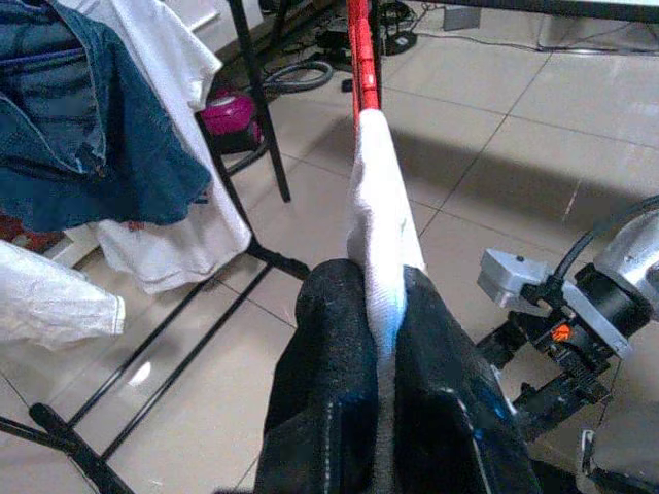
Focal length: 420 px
the spot at pixel x=238, y=302 observed depth (millimetres): 1133
viewer distance to the spot at pixel x=355, y=244 (millimetres): 82
measured depth of the spot at pixel x=82, y=192 (millimetres): 760
